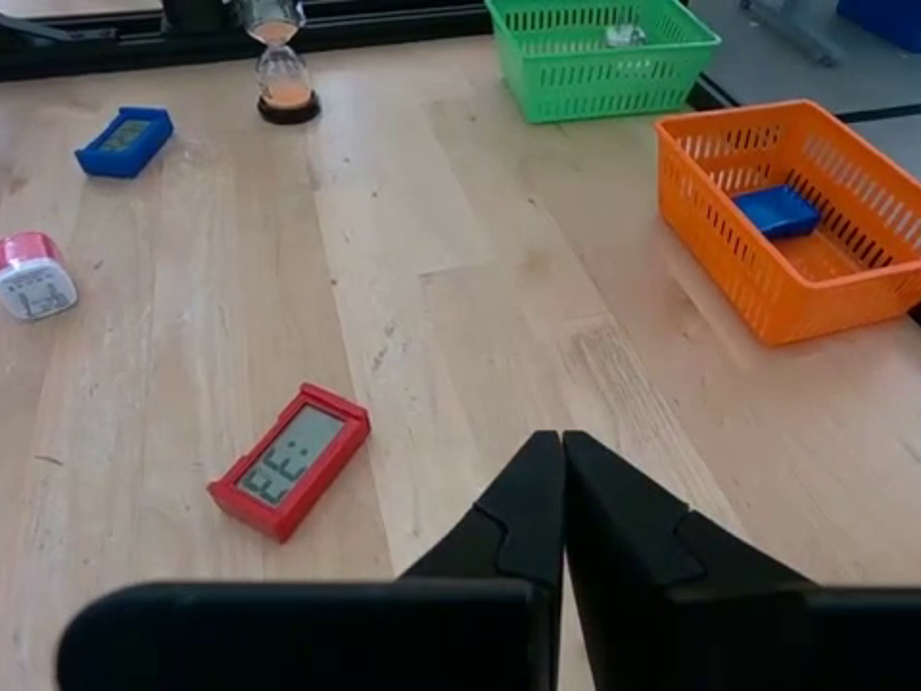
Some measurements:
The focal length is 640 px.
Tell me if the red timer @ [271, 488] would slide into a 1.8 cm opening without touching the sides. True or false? False.
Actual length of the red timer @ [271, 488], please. 6 cm.
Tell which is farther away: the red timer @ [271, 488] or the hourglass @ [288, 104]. The hourglass.
